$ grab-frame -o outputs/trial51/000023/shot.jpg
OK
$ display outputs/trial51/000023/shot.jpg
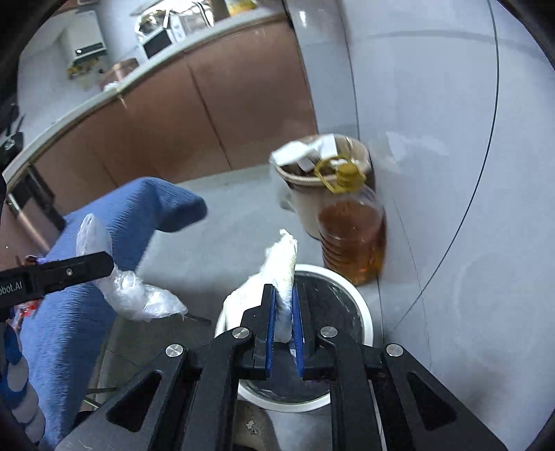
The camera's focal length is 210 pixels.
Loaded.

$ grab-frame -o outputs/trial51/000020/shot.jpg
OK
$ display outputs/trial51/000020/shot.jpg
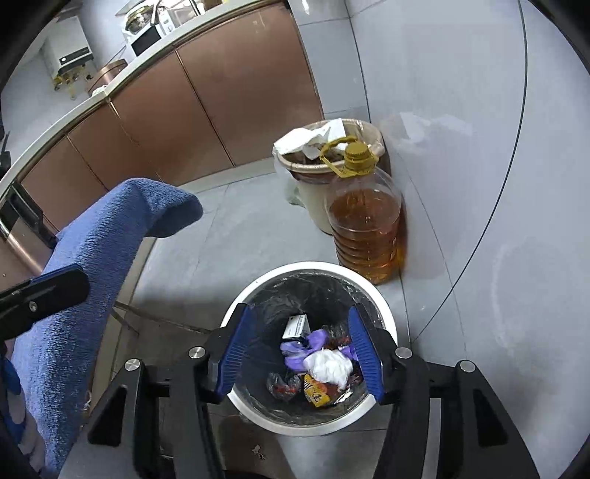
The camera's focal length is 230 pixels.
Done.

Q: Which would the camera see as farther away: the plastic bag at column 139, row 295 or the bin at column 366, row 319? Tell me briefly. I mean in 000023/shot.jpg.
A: The bin is farther.
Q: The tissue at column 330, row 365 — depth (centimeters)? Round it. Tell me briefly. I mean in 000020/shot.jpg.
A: I'd estimate 32 centimeters.
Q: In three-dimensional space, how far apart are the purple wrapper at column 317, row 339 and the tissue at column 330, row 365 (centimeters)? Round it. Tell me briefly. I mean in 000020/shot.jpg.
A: roughly 6 centimeters
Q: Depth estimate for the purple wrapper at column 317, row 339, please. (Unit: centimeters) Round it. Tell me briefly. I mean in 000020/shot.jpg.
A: 38 centimeters from the camera.
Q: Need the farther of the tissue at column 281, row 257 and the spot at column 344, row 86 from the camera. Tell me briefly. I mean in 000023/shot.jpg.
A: The spot at column 344, row 86 is the farther one.
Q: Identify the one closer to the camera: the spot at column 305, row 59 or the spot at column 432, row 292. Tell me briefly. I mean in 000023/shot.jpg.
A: That's the spot at column 432, row 292.
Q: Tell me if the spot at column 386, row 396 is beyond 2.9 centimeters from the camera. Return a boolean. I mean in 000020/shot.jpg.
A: true
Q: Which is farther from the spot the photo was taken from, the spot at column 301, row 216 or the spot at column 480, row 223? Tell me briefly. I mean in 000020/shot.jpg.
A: I'd go with the spot at column 301, row 216.
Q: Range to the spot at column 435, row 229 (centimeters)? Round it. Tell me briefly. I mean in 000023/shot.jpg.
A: 19 centimeters.
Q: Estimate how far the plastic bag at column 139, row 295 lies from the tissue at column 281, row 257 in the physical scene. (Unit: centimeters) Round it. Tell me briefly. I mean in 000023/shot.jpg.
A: Close to 10 centimeters.
